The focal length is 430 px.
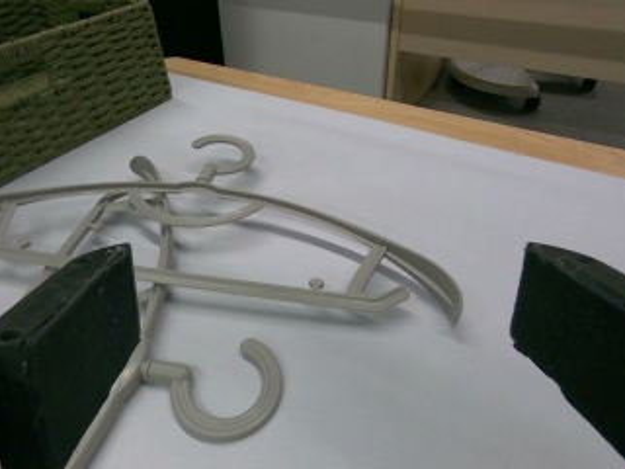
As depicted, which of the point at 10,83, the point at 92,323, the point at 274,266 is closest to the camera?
the point at 92,323

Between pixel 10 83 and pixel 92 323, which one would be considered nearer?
pixel 92 323

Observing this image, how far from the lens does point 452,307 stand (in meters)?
0.271

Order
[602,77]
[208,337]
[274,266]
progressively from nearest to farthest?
[208,337]
[274,266]
[602,77]

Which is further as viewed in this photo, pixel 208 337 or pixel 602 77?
pixel 602 77

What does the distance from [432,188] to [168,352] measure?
0.259 m

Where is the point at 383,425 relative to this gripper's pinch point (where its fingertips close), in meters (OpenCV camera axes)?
(0.036, 0.095, 0.116)

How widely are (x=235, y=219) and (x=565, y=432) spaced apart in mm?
252

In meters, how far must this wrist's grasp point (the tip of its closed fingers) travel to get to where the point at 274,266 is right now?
0.209

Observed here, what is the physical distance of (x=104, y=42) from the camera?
1.487ft

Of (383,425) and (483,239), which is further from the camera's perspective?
(483,239)

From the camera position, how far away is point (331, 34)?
60.25 inches

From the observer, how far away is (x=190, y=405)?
23.2cm

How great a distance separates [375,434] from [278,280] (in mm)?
124

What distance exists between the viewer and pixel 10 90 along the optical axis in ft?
1.285

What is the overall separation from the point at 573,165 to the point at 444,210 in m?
0.165

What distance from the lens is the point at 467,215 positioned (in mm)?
356

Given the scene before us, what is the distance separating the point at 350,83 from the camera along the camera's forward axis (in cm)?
161.0

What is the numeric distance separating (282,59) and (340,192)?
1467mm

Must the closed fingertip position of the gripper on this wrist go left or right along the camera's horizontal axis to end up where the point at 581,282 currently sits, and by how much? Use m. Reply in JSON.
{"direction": "right", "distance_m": 0.047}

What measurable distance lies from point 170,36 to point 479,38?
1.039 meters

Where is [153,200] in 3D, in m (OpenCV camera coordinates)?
(-0.139, -0.030, 0.364)

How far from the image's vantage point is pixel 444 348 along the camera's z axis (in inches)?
10.33

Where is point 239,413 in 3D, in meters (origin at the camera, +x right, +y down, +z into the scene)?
(-0.041, 0.100, 0.234)

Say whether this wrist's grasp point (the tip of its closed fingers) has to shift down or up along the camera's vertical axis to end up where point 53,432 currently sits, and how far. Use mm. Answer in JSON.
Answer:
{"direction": "down", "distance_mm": 24}

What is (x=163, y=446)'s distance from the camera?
0.220 meters

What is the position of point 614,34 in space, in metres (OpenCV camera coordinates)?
(0.793, -0.528, 1.164)
